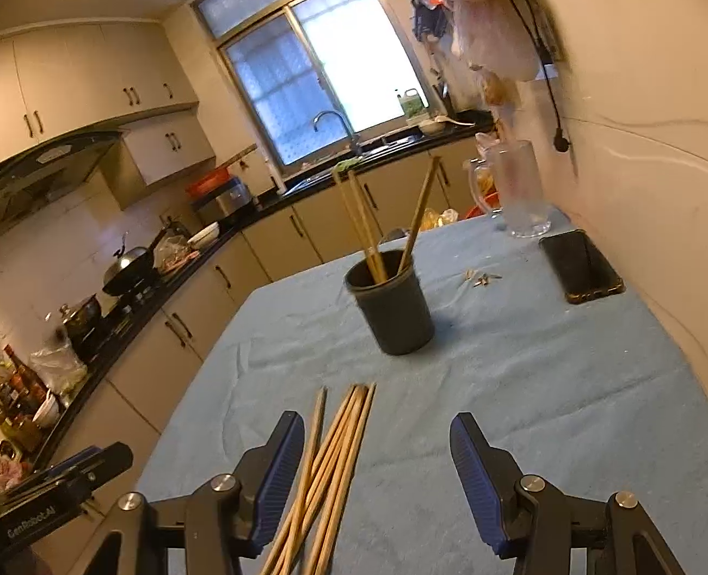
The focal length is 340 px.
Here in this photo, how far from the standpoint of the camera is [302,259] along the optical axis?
72.91 inches

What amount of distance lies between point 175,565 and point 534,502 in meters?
0.38

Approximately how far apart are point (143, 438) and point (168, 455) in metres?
0.74

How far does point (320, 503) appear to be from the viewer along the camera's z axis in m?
0.25

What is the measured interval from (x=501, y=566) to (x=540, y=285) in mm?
332

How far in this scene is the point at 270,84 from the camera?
1.98 metres

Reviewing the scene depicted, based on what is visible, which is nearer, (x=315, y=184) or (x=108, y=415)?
(x=108, y=415)

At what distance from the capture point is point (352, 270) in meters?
0.40

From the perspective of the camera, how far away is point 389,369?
0.37 meters

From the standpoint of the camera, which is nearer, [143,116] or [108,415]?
[108,415]

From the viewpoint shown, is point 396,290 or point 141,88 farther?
point 141,88

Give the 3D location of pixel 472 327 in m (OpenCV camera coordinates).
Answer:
(0.138, 0.045, 0.371)

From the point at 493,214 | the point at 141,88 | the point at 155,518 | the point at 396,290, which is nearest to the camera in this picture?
the point at 155,518

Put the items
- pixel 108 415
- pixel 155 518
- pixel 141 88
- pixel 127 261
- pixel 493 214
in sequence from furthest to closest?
1. pixel 141 88
2. pixel 127 261
3. pixel 108 415
4. pixel 493 214
5. pixel 155 518

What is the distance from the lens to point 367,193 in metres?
1.59

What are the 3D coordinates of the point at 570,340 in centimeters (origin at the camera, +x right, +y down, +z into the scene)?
(22.0, 4.8, 28.7)

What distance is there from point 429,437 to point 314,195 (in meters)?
1.52

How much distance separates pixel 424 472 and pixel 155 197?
89.54 inches

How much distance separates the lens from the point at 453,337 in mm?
372

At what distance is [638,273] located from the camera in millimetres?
444

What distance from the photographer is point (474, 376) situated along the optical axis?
0.31 meters

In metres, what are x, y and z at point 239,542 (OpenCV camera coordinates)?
(-0.028, 0.058, 0.058)

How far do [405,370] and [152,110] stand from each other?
6.807 feet
